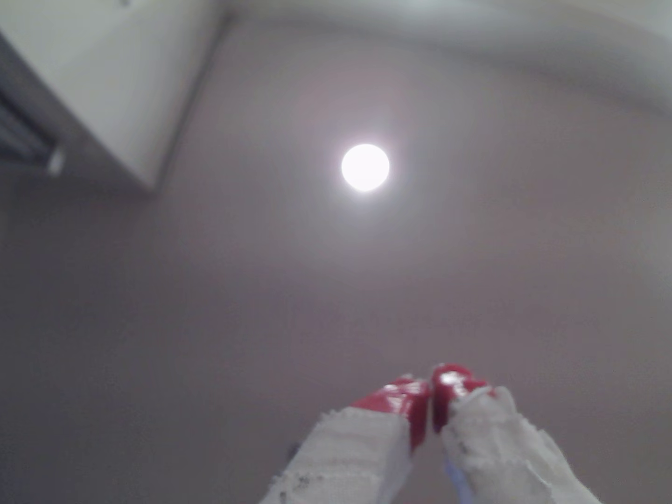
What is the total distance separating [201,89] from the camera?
0.97 metres

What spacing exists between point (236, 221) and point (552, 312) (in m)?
0.53

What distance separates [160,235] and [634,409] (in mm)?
854

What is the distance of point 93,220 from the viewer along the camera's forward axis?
938mm

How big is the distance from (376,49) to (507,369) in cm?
59.3

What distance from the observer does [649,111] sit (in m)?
0.94

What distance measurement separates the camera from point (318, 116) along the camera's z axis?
37.31 inches

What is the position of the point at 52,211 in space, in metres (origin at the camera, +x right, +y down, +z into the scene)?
(-0.537, -0.078, 0.949)

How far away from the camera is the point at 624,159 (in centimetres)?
91.7

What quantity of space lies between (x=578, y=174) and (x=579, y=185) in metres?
0.02

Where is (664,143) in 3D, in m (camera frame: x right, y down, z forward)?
(0.617, -0.213, 0.922)

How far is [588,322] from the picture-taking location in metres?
0.86

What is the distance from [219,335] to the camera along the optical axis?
88.6 centimetres

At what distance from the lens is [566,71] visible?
94.6 cm

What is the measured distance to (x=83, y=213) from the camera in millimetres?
942

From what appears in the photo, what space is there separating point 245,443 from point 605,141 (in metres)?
0.81

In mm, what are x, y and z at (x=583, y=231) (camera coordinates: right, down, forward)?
(412, -36, 894)

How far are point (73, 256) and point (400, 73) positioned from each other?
0.67m
